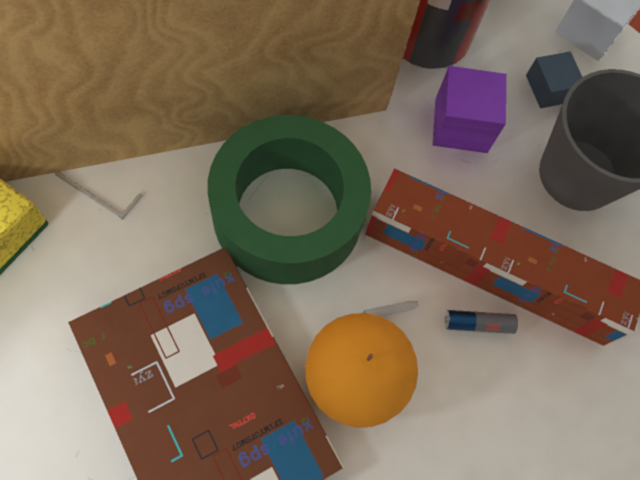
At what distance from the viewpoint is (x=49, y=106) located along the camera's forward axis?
436mm

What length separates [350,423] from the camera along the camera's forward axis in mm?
421

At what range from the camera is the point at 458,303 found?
0.497 metres

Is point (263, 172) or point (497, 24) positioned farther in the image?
point (497, 24)

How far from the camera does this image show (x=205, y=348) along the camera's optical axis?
1.479ft

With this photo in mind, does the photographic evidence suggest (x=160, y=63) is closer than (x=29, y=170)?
Yes

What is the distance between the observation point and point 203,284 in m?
0.467

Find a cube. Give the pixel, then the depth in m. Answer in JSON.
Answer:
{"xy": [470, 109], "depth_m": 0.505}

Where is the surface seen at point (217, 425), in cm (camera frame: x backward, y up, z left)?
(-43.3, -12.0, 6.6)

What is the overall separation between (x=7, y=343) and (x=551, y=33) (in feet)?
1.669

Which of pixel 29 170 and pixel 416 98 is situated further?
pixel 416 98

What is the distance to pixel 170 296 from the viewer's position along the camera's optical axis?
0.462 m

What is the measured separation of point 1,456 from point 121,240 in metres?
0.164

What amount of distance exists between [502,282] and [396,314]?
7.9 cm

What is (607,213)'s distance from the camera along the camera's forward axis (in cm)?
53.3

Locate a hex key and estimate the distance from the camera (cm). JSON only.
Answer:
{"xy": [98, 199], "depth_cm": 50.3}

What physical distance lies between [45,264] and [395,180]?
259mm

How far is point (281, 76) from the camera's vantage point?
47.1 cm

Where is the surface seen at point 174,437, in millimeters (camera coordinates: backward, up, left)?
(-429, -126, 93)
